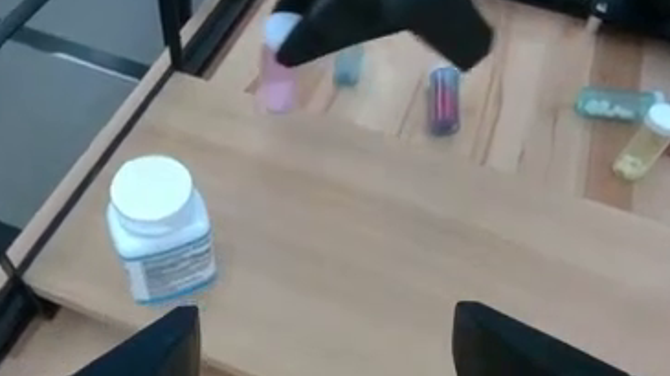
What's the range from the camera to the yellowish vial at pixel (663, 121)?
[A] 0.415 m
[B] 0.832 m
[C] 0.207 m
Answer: [A]
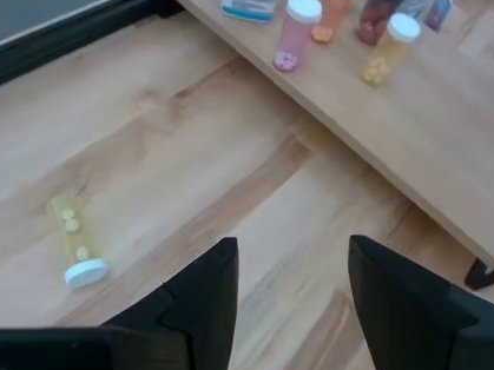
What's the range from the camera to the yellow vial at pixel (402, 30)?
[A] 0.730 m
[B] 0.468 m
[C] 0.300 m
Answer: [C]
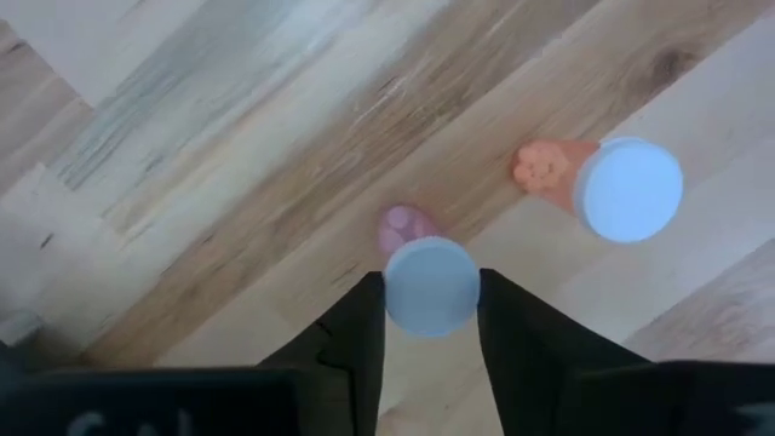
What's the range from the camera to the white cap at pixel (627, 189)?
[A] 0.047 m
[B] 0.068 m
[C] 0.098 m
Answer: [C]
